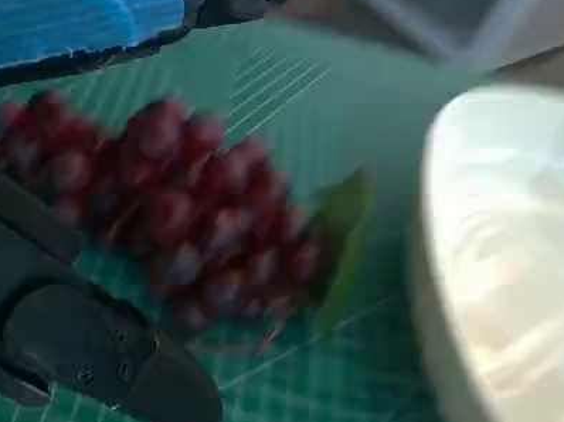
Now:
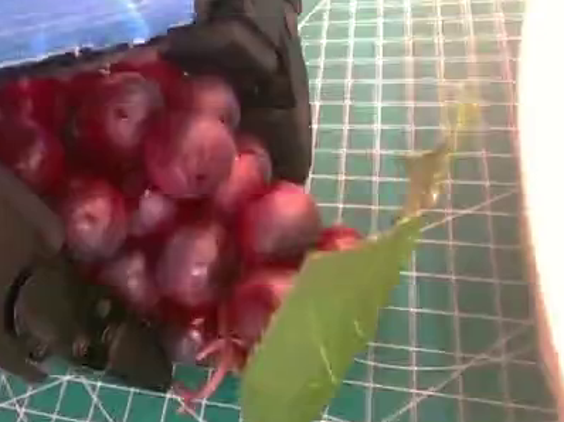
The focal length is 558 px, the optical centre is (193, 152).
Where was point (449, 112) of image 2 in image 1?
[355, 189]
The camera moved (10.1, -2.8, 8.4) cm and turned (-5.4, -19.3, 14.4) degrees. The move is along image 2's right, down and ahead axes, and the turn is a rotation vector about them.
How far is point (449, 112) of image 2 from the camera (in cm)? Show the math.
Match in image 1: (355, 189)
Lens distortion: small
With the camera's turn undone = (355, 189) rotated by (5.4, 19.3, -14.4) degrees = (587, 63)
Disparity in x = 587 - 449 = 138 px
Pixels from centre = 587 - 193 = 394 px
Depth = (focal length × move right - pixels from centre × move ahead) / disparity = (558 × 10.1 - 394 × 8.4) / 138 = (5635.8 - 3309.6) / 138 = 2326.2 / 138 = 16.9 cm
